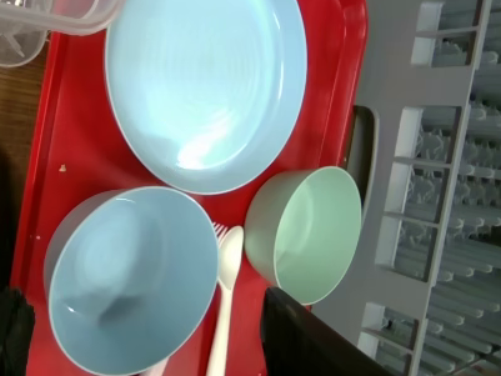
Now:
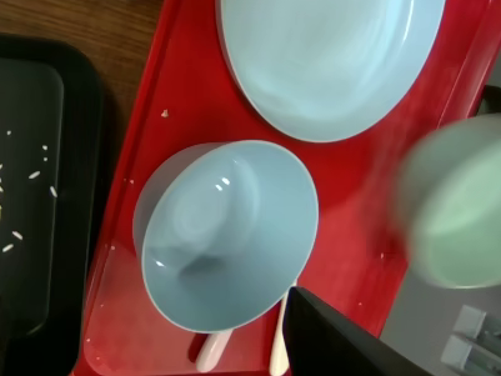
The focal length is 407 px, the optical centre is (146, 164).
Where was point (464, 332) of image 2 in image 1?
[370, 327]
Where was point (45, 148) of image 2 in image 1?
out of view
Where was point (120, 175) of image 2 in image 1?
[24, 233]
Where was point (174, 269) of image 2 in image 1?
[92, 316]
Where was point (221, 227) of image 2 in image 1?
[134, 268]
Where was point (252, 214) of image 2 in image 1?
[162, 250]
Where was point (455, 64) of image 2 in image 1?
[327, 90]
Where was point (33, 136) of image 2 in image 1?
out of view
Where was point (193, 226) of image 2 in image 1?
[106, 271]
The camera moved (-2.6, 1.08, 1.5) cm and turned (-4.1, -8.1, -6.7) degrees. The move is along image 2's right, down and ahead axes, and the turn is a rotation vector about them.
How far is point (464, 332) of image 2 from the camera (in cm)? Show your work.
Match in image 1: (370, 327)
Lens distortion: small
Without the rotation = (370, 327) rotated by (4.1, 8.1, 6.7) degrees = (422, 337)
Parallax in x = 422 − 464 = -42 px
Pixels from centre = 422 − 146 = 276 px
Depth = (focal length × move right − pixels from centre × move ahead) ÷ parallax = (407 × (-2.6) − 276 × 1.5) ÷ (-42) = (-1058.2 − 414) ÷ (-42) = -1472.2 ÷ (-42) = 35.1 cm
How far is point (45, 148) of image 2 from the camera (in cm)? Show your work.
Match in image 1: out of view, so can't triangulate
Depth by eye ≈ 22.4 cm
